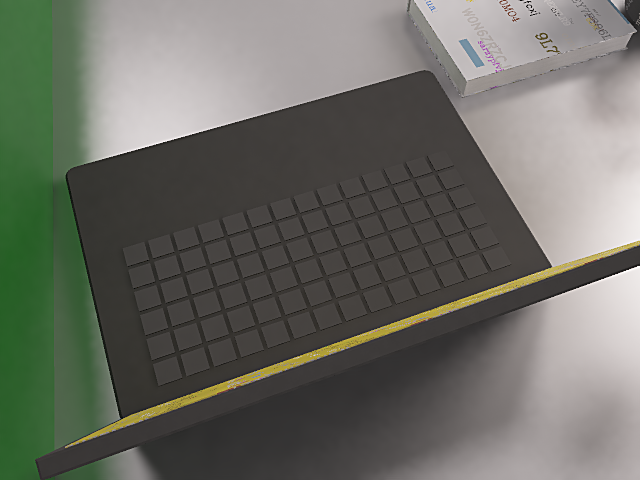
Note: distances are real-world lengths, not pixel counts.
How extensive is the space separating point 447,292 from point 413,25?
0.28 m

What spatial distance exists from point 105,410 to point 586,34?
505mm

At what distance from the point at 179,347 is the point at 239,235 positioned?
3.75 inches

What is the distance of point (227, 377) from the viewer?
0.45 meters

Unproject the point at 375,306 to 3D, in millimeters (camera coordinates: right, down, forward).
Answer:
(39, 47, 475)

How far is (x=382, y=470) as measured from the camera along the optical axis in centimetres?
43.2

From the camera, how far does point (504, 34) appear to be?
1.967ft

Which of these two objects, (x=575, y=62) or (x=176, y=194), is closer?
(x=176, y=194)

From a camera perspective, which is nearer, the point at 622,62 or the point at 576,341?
the point at 576,341

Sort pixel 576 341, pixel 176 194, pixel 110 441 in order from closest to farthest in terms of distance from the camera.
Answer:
pixel 110 441, pixel 576 341, pixel 176 194

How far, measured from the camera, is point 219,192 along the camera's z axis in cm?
52.3

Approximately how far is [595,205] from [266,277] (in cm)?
26.7

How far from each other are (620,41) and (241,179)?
1.205ft

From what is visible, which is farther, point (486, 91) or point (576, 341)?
point (486, 91)

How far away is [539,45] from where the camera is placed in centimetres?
59.3

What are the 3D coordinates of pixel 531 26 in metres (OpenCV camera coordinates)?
(0.190, -0.191, 0.605)

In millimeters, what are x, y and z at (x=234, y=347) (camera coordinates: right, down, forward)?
(-58, 73, 460)

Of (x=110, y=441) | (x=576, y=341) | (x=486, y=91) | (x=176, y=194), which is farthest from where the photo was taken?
(x=486, y=91)

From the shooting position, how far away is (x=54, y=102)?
583mm

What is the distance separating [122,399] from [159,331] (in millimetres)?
51

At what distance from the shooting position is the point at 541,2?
2.037ft

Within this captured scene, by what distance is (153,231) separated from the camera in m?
0.51

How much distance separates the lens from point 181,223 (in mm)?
509
